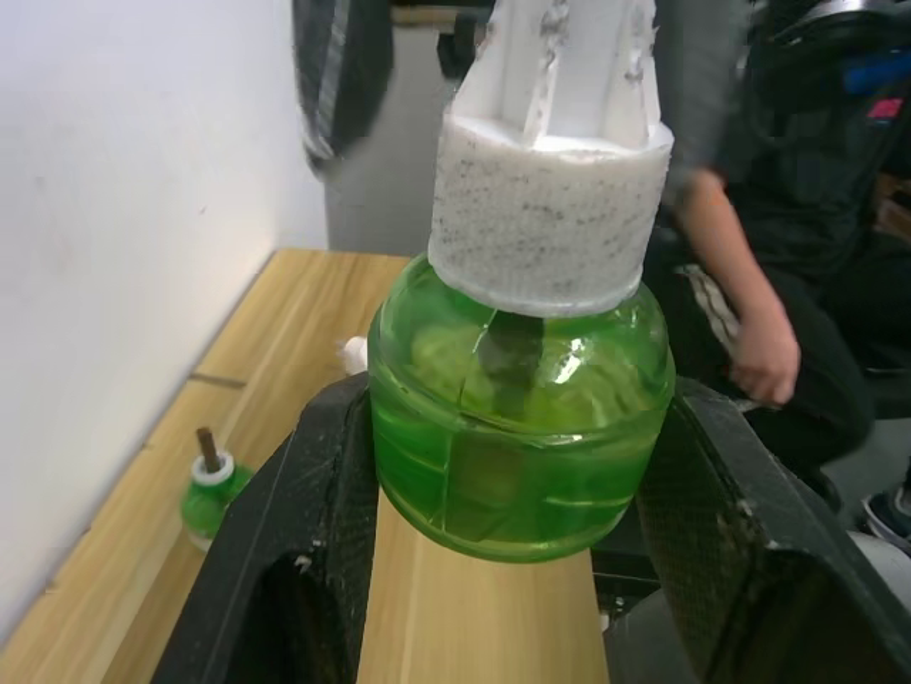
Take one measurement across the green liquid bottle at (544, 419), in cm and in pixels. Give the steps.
Physical size ≈ 3.7 cm
Opposite edges: (372, 396), (656, 435)
Size in pixels = √((656 − 372)² + (435 − 396)²) = 287 px
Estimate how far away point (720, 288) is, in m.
0.80
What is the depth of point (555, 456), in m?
0.07
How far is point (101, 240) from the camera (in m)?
0.32
